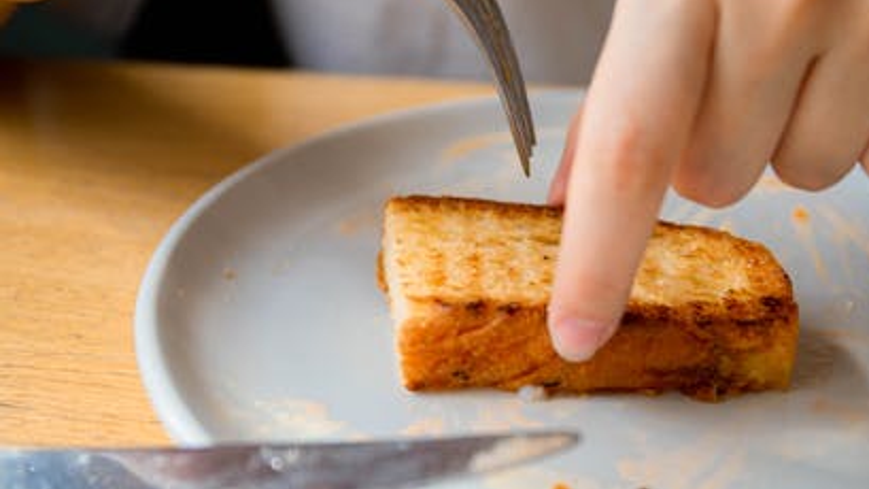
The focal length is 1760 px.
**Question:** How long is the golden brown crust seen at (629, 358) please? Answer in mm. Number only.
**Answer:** 90

